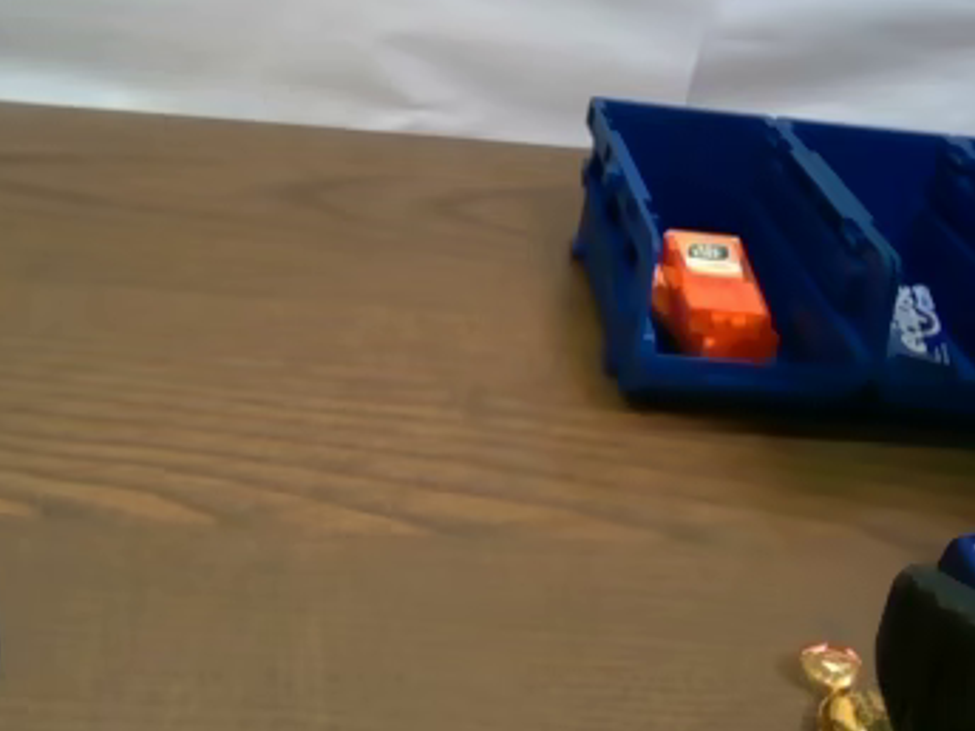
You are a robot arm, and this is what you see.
To bring the tool in line with the orange candy @ x=709, y=307, nudge it right.
Measured along the approach axis, the fingertips are short of the orange candy @ x=709, y=307 by 278 mm.
